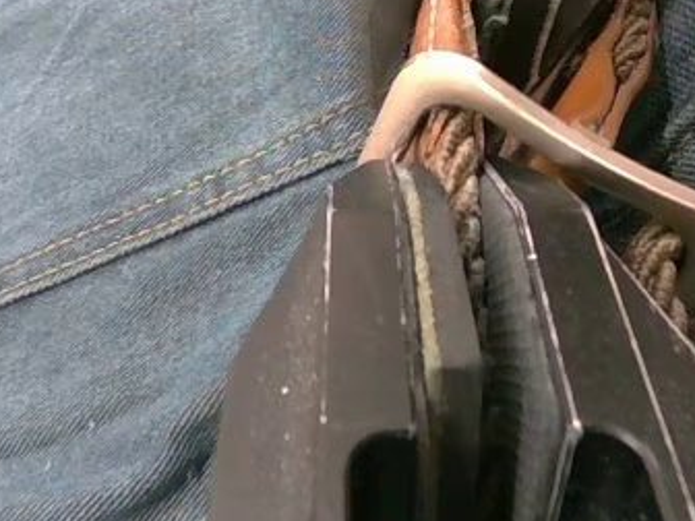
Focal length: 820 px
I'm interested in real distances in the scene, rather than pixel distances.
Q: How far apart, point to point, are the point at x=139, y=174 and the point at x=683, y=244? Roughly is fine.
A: 136 mm
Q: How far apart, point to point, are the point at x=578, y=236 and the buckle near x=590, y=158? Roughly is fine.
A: 20 mm
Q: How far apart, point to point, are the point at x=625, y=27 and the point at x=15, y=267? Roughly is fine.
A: 150 mm
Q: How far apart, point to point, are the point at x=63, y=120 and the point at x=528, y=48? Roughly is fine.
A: 144 mm
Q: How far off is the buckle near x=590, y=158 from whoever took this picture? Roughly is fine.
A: 87 mm
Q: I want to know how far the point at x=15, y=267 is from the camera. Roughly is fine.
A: 197 mm
